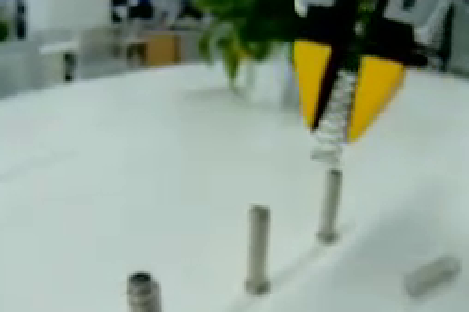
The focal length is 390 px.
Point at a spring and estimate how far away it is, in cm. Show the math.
Location: (333, 126)
Endpoints: (326, 162), (341, 71)
Apparent span = sqrt((341 - 326)**2 + (162 - 71)**2) = 92 px
True span ~ 5.2 cm
Distance = focal length * true span / apparent span = 390 * 5.2 / 92 = 22.0 cm
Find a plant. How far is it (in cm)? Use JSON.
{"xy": [252, 6], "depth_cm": 62.5}
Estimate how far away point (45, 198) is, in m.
0.342
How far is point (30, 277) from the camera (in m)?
0.236
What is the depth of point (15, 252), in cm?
26.0
